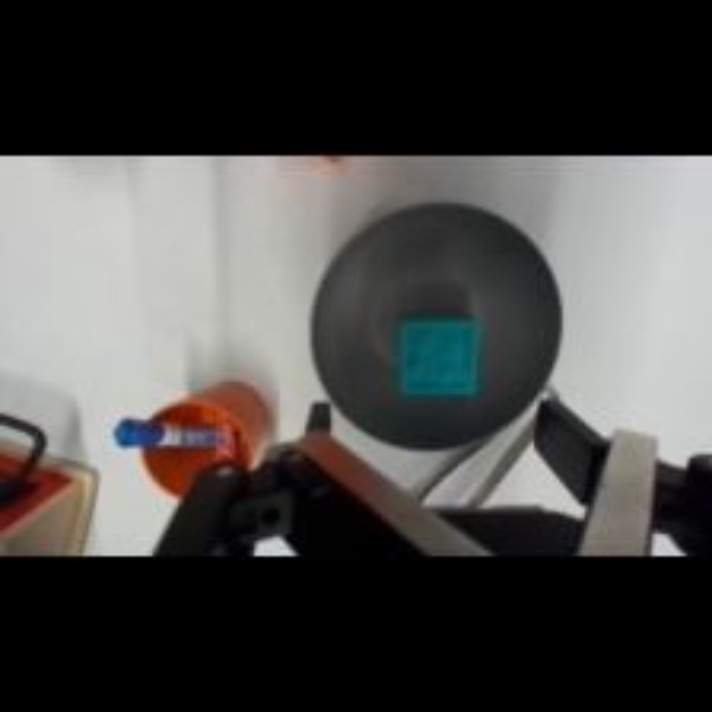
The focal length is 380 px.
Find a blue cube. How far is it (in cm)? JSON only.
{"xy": [433, 357], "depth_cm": 27.9}
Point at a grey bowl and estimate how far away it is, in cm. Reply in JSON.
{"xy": [354, 287], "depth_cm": 30.1}
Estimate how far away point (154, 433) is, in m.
0.252
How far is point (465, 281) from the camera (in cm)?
30.8
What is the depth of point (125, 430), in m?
0.237
